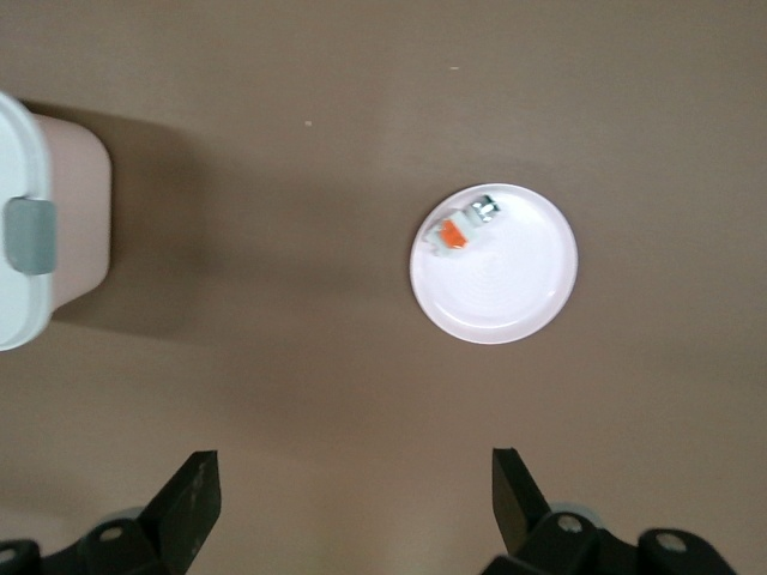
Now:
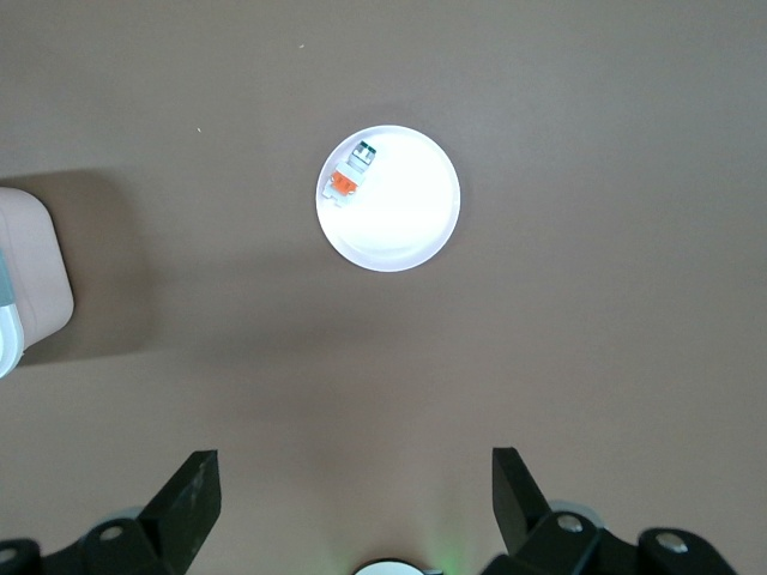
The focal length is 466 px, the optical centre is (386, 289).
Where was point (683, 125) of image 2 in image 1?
out of view
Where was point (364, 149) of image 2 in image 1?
[488, 204]
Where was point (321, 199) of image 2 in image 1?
[421, 242]
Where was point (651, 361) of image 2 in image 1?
[702, 507]
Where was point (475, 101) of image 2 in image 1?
[622, 188]
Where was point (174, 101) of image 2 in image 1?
[291, 82]
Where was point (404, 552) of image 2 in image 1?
out of view
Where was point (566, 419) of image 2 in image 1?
hidden
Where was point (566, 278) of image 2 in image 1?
[647, 400]
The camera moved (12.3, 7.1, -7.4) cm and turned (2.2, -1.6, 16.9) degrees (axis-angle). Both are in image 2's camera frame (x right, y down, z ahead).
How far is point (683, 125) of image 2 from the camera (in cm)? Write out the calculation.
Same point in image 1: out of view, so can't triangulate
Estimated depth ≈ 58.4 cm
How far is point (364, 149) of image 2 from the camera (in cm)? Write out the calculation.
Same point in image 1: (488, 204)
Lens distortion: small
Corrected for the turn = (488, 204) rotated by (-2.2, 1.6, -16.9) degrees = (474, 194)
Disparity in x = 474 - 364 = 110 px
Pixels from centre = 474 - 386 = 88 px
Depth = (focal length * move right - pixels from centre * move ahead) / disparity = (466 * 12.3 - 88 * (-7.4)) / 110 = (5731.8 - (-651.2)) / 110 = 6383 / 110 = 58.0 cm
